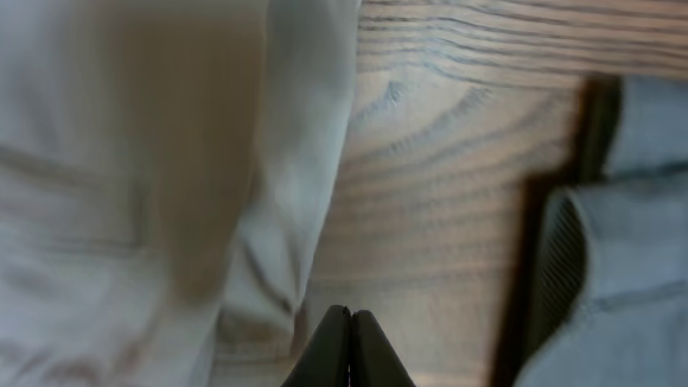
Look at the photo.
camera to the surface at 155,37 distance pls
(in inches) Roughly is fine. Close to 5 inches.
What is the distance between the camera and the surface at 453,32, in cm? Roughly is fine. Approximately 13 centimetres.
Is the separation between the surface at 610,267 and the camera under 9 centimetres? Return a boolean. false
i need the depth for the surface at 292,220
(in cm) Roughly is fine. The surface at 292,220 sits about 15 centimetres away.
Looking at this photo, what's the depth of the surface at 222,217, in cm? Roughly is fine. It's about 14 centimetres away.
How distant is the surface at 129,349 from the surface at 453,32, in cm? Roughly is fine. It's about 18 centimetres.
